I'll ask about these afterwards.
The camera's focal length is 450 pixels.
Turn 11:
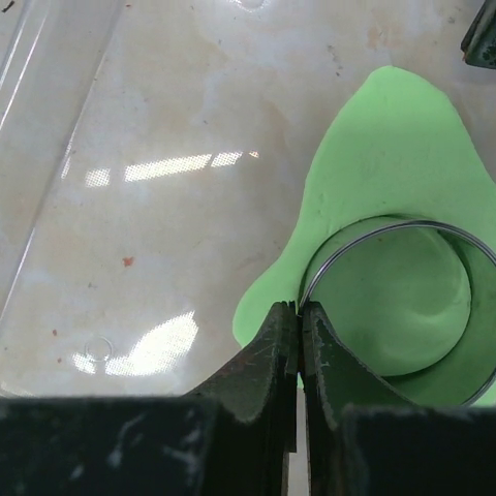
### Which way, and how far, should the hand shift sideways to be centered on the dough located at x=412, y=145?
Roughly 4.0 centimetres right.

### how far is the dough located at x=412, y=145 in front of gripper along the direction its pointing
That'd be 5.1 centimetres.

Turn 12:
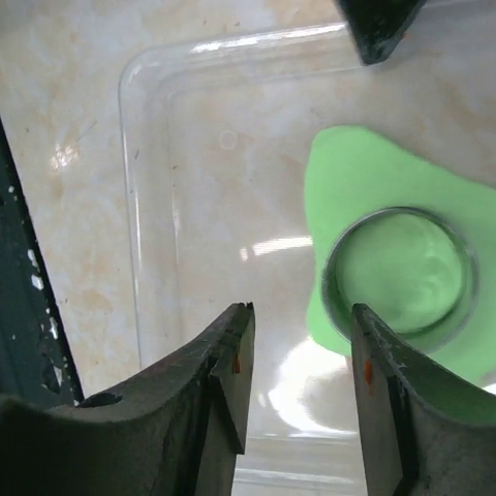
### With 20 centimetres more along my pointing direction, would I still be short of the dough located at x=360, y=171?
no

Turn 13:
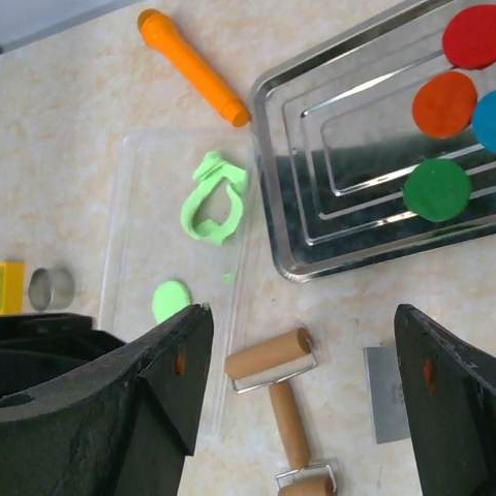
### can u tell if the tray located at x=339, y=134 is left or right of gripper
For the tray located at x=339, y=134, it's right.

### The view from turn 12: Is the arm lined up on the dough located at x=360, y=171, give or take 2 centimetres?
no

